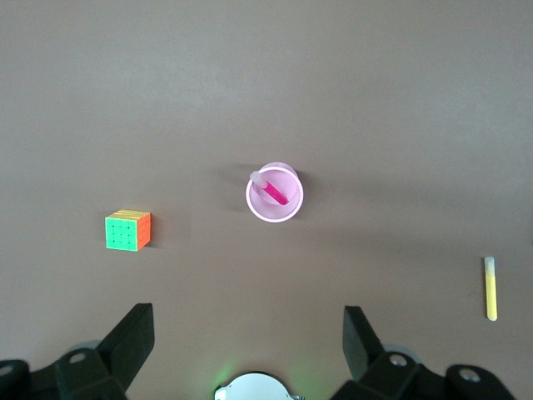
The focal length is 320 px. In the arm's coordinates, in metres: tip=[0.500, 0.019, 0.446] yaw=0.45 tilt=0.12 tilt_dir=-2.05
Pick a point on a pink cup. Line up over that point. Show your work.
Pink cup: pixel (287, 216)
Going straight down, the gripper lands at: (285, 200)
Offset right in the picture ≈ 0.006 m
Offset up in the picture ≈ -0.014 m
Picture right, in the arm's axes = (cos(yaw), sin(yaw)) = (cos(0.45), sin(0.45)) = (0.900, 0.435)
Picture up, in the arm's axes = (-sin(yaw), cos(yaw)) = (-0.435, 0.900)
Move = offset right × picture right + offset up × picture up = 0.006 × (0.900, 0.435) + (-0.014) × (-0.435, 0.900) = (0.011, -0.010) m
Goal = tip + move = (0.500, 0.019) + (0.011, -0.010) = (0.511, 0.009) m
Distance to move = √(0.011² + (-0.010)²) = 0.015 m
Lined up before moving (within 0.02 m)? 0.015 < 0.02, so yes
